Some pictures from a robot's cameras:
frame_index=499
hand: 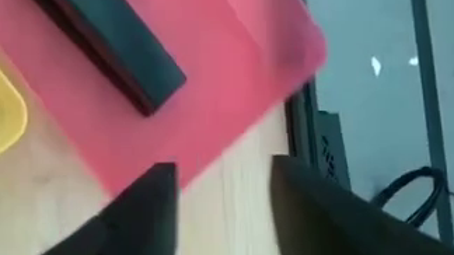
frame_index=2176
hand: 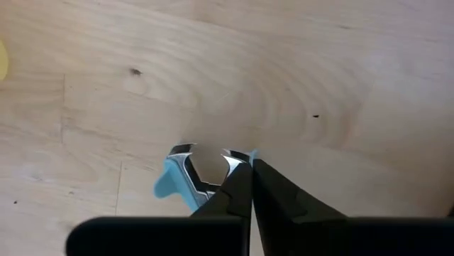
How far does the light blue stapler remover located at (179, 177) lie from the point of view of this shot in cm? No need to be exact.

14

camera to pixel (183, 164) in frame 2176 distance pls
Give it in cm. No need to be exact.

13

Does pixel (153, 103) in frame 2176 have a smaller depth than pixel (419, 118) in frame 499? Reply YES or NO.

YES.

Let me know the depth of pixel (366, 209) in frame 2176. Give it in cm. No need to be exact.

13

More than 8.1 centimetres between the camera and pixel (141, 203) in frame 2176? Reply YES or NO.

YES.

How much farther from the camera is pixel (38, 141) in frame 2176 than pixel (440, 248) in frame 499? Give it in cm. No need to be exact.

9

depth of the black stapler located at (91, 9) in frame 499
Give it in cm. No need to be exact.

27

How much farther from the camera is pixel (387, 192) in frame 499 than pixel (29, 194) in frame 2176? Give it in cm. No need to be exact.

141

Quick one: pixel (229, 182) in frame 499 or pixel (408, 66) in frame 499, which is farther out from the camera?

pixel (408, 66) in frame 499

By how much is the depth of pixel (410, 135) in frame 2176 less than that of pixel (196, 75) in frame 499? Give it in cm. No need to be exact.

24

